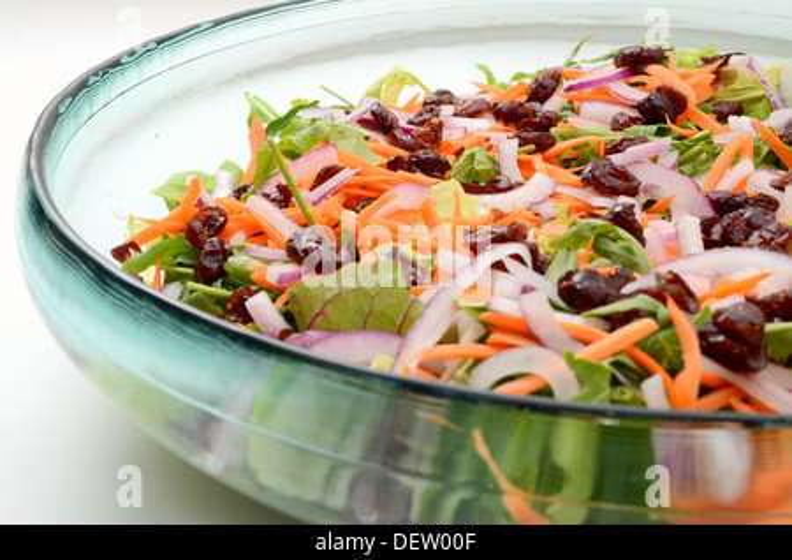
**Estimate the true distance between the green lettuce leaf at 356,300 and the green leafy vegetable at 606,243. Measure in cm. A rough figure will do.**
7

